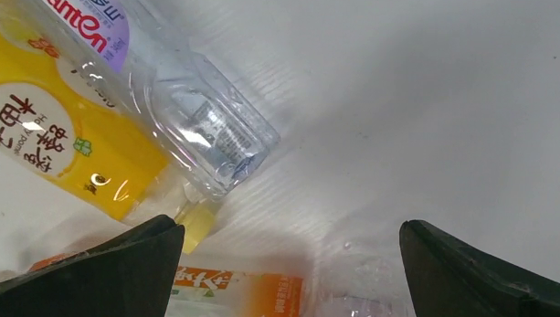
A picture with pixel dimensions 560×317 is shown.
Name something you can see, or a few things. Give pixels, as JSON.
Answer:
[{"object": "clear bottle", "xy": [158, 76]}]

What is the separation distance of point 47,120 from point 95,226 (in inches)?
3.92

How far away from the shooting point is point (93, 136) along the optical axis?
0.216m

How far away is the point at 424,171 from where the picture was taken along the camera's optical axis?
0.248 m

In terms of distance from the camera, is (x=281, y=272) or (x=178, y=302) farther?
(x=281, y=272)

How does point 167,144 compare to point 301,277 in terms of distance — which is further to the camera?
point 301,277

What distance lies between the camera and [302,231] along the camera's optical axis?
265 mm

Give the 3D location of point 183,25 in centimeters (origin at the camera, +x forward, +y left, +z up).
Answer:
(24.9, 5.9, 8.2)

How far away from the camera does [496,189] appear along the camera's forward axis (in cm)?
24.5

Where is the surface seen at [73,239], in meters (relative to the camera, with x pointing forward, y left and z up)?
(0.286, 0.148, -0.059)

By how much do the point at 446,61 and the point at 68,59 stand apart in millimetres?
220

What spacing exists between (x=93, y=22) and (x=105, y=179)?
8.1 centimetres

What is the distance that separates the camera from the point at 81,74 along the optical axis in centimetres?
21.8

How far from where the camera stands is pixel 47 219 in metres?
0.285

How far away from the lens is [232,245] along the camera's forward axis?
0.894 ft

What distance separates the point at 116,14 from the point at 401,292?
24.2cm

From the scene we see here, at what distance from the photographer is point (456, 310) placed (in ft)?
0.312

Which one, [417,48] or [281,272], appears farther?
[281,272]
